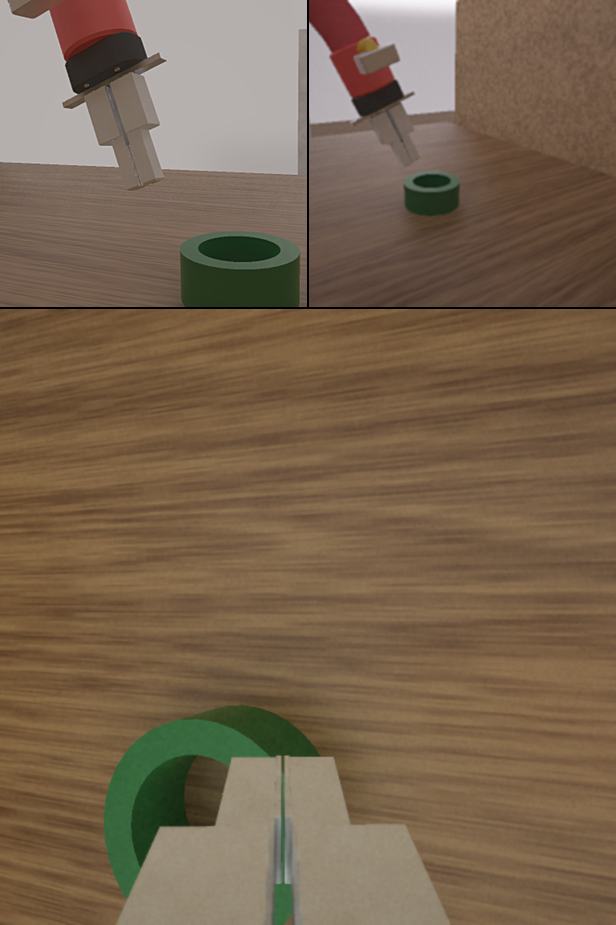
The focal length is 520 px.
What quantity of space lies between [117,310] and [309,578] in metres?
0.214

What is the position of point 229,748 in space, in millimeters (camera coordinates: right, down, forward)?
(-37, 61, 240)

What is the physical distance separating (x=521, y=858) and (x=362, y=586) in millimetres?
148

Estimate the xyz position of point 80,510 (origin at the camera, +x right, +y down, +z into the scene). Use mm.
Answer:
(-147, -69, 332)

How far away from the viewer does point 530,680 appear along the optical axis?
0.244 m

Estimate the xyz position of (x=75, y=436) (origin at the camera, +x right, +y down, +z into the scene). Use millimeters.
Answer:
(-151, -117, 334)

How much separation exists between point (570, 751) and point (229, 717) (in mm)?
158

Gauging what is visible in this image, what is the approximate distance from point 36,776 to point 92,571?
5.56 inches

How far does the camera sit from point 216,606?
298 millimetres

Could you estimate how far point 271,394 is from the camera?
11.39 inches

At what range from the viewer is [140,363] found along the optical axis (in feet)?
1.045

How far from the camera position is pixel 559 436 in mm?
242

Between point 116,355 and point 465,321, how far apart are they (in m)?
0.209

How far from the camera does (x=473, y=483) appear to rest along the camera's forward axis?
0.832 feet

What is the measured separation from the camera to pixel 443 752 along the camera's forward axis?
0.839 feet

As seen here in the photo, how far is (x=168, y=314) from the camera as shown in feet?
1.025

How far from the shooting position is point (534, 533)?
244 millimetres
